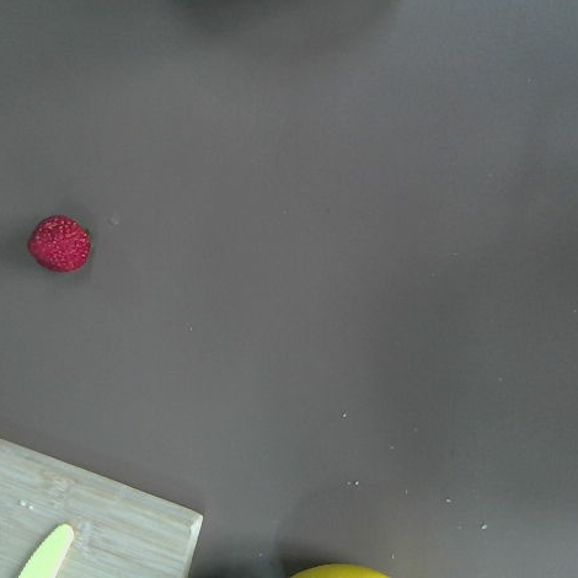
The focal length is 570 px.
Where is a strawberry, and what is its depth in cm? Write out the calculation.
Location: (60, 245)
Endpoints: (47, 267), (74, 222)
Apparent size = sqrt((74 - 47)^2 + (267 - 222)^2) = 52 px
Physical size ≈ 2.9 cm
Distance = focal length * physical size / apparent size = 570 * 2.9 / 52 = 31.8 cm
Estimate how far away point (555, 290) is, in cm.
29.9
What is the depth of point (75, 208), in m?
0.333
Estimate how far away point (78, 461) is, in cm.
34.9
